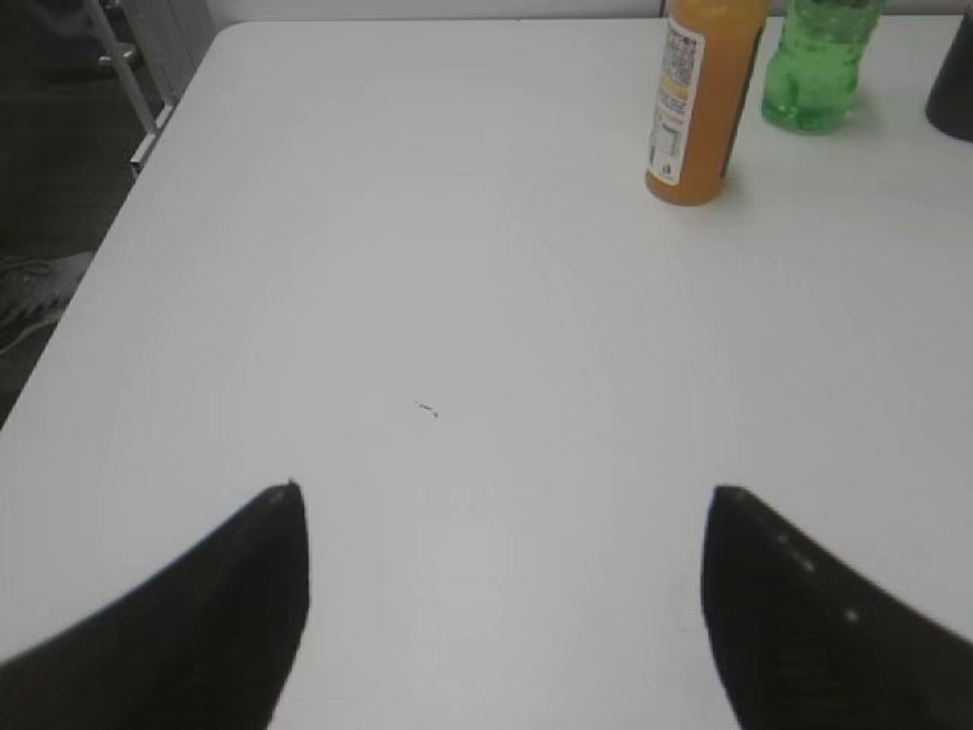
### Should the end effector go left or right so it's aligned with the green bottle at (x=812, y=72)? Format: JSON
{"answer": "right"}

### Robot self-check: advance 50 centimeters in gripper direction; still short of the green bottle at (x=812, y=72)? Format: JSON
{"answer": false}

